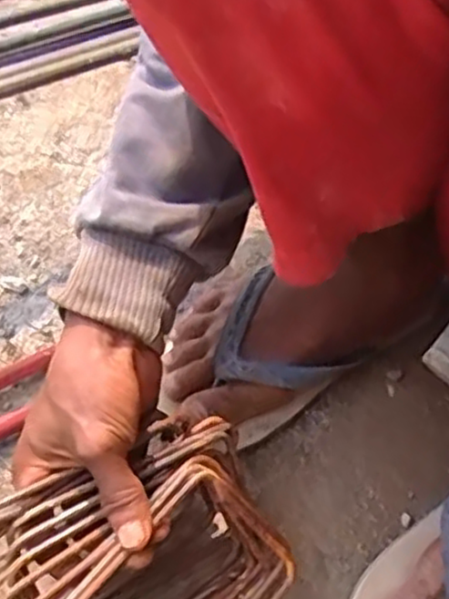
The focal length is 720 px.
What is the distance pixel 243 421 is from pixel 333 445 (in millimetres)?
67

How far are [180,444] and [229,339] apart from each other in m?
0.109

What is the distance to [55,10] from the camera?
488 millimetres

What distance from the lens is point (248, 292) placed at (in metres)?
0.525

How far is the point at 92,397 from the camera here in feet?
1.203

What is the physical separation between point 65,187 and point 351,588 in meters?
0.390

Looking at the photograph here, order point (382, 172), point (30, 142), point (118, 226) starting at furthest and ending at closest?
1. point (30, 142)
2. point (118, 226)
3. point (382, 172)

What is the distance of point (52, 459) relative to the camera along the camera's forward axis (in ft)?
1.237

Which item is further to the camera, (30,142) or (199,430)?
(30,142)

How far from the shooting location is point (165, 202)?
1.308ft

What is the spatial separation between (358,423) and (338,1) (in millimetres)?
366

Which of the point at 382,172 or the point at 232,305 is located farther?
the point at 232,305

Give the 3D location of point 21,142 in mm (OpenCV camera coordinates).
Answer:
(-182, -139, 645)

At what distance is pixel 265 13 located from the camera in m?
0.208

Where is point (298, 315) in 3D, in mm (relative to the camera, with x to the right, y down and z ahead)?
(51, 12, 509)

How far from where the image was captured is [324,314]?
1.657ft

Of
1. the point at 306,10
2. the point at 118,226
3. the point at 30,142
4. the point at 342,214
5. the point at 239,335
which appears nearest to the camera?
the point at 306,10

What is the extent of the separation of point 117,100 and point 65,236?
0.173m

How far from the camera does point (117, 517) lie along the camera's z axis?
1.205ft

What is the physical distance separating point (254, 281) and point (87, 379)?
0.192 m

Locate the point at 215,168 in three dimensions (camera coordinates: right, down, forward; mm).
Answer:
(-6, -74, 416)

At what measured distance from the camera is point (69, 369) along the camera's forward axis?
373 mm

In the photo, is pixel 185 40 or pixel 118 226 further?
pixel 118 226
